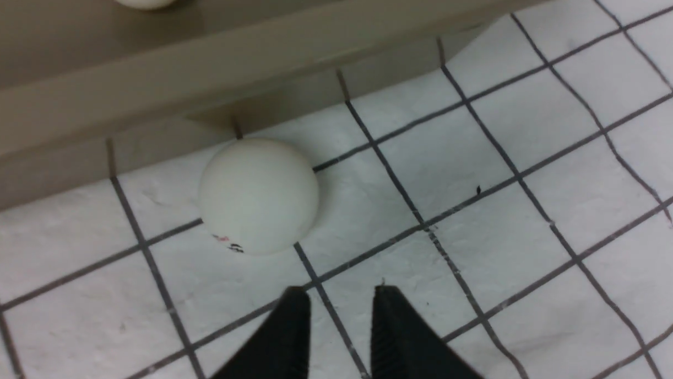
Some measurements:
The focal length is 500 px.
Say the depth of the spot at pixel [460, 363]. 8.3 centimetres from the camera.
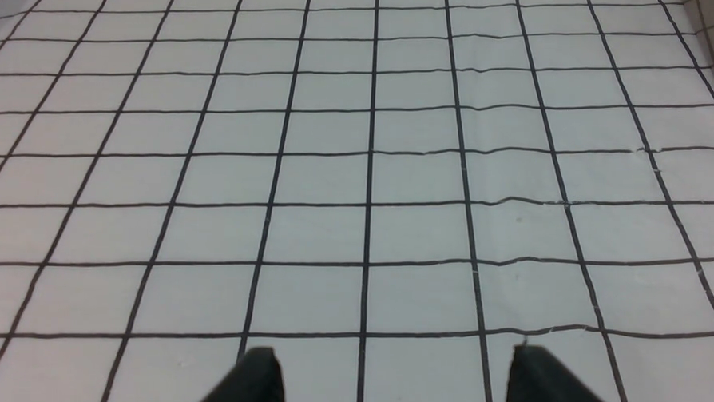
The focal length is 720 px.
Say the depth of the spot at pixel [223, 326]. 27.8 centimetres from the camera.
